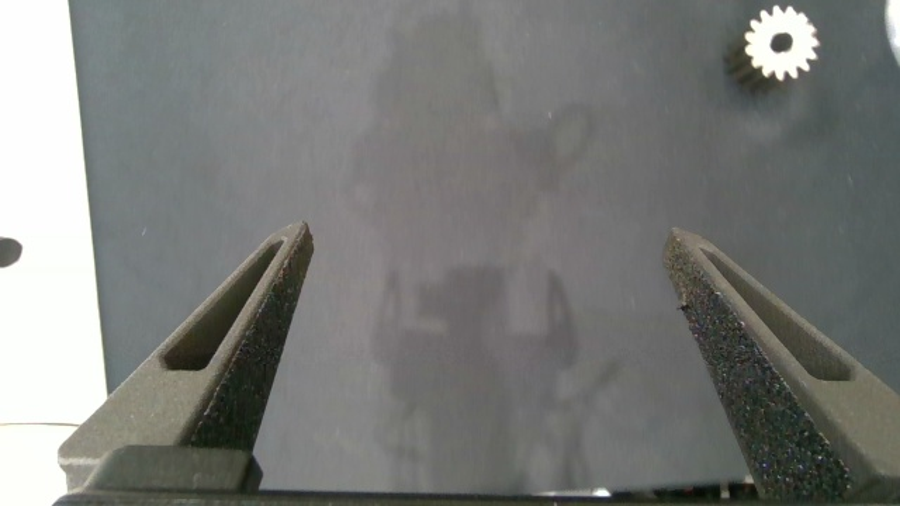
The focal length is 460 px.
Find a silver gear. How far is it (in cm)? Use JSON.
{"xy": [776, 51], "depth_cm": 28.2}
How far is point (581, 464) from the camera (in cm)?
30.2
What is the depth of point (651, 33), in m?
0.30
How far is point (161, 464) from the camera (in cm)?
5.9
